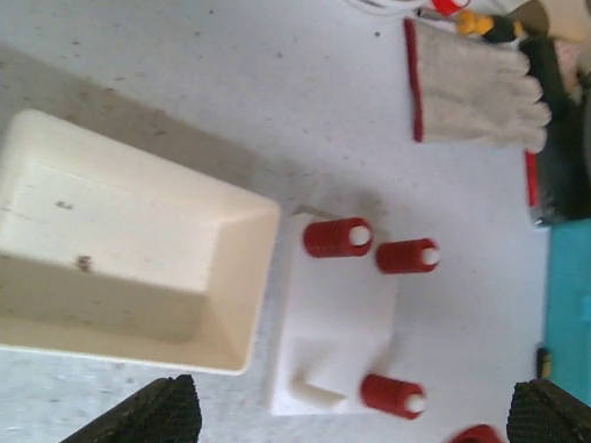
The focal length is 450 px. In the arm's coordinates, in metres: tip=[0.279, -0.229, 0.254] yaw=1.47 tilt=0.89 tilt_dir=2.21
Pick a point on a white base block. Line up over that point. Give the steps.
White base block: at (337, 311)
Spot straight below the gripper: (106, 335)
Offset right in the image ≈ 0.179 m
Offset up in the image ≈ 0.009 m
Image right, in the arm's axes = (cos(yaw), sin(yaw)) = (cos(1.47), sin(1.47)) = (0.101, 0.995)
Image up, in the arm's axes = (-sin(yaw), cos(yaw)) = (-0.995, 0.101)
Move = offset right × image right + offset up × image up = 0.179 × (0.101, 0.995) + 0.009 × (-0.995, 0.101) = (0.009, 0.179) m
Target = tip + move = (0.279, -0.229) + (0.009, 0.179) = (0.288, -0.050) m
Length of the move = √(0.009² + 0.179²) = 0.179 m
Already lined up (within 0.02 m)? 0.179 ≥ 0.02, so no
